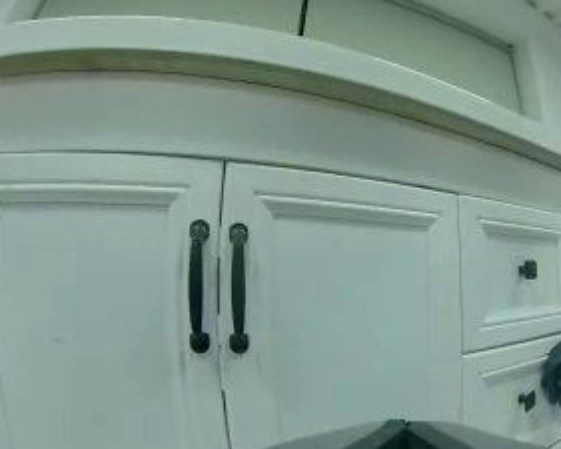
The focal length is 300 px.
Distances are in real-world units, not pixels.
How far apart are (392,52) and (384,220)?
186.8 centimetres

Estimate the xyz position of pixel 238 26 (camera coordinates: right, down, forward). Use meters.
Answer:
(-0.055, -0.204, 0.310)

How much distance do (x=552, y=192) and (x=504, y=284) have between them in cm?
21.7

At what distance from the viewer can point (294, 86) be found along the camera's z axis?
33.4cm

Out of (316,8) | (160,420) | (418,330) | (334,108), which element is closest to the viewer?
(160,420)

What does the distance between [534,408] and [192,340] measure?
0.50 metres

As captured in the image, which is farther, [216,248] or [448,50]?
[448,50]

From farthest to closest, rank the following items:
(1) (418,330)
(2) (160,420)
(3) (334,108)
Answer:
(3) (334,108) > (1) (418,330) > (2) (160,420)

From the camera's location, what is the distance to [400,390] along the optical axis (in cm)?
29.2

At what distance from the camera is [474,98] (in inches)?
13.51

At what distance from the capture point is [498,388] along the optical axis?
0.989 feet

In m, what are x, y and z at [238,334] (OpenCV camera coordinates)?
(-0.042, 0.099, 0.278)

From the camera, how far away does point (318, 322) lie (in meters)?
0.30

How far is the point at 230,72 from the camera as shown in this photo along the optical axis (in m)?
0.32

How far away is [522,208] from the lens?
0.36m

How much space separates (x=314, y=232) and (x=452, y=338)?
216 millimetres

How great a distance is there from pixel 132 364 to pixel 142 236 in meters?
0.12

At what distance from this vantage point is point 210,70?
0.32 meters

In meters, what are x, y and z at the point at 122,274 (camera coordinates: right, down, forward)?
(-0.147, 0.041, 0.286)

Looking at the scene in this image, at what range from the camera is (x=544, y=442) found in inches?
11.22

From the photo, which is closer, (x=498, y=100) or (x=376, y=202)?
(x=376, y=202)

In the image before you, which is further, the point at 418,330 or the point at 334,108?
the point at 334,108

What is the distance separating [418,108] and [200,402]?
40.0 cm
